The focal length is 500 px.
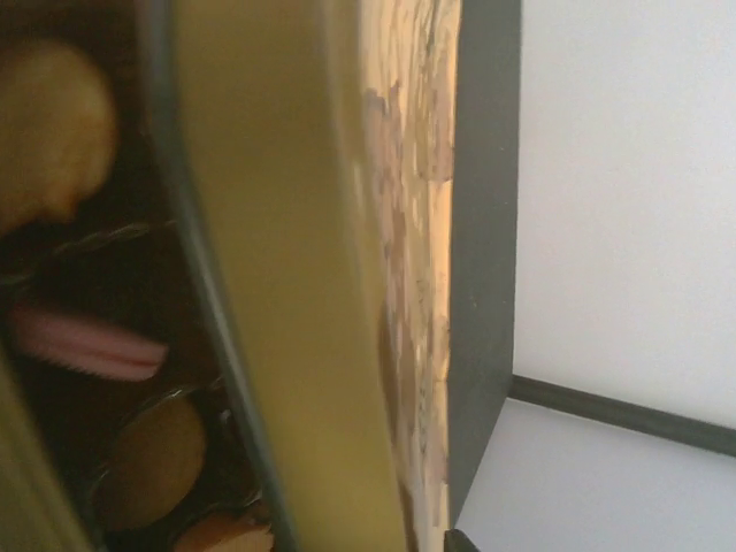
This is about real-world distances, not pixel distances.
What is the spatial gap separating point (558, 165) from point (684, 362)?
33.5 cm

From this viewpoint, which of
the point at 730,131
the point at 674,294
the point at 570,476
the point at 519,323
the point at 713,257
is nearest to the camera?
the point at 730,131

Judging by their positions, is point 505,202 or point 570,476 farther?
point 570,476

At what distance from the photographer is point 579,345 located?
73.8 centimetres

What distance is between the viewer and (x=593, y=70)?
0.53 meters

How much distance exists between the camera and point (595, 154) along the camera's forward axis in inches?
22.73

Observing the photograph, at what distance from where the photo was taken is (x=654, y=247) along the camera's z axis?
601 millimetres

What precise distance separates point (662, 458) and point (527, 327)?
265mm

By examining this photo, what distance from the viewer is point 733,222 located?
0.54m

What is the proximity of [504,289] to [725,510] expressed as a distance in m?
0.41

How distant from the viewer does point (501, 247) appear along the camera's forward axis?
1.910 ft

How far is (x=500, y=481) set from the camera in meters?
0.70

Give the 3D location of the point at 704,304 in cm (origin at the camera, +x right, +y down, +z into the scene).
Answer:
(42.9, 3.6, 60.8)

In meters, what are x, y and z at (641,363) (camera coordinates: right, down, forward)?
(0.397, 0.128, 0.700)

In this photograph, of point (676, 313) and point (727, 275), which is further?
point (676, 313)

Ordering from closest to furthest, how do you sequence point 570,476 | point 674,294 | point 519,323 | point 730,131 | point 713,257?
point 730,131 → point 713,257 → point 674,294 → point 570,476 → point 519,323

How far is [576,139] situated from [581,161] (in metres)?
0.03

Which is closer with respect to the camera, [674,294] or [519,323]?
[674,294]

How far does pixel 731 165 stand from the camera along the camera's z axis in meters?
0.51

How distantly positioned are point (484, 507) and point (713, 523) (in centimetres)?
28.8

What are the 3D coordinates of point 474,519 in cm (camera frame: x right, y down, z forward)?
(14.4, 32.9, 66.2)

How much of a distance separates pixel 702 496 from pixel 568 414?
20.3 cm

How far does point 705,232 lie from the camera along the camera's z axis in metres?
0.56
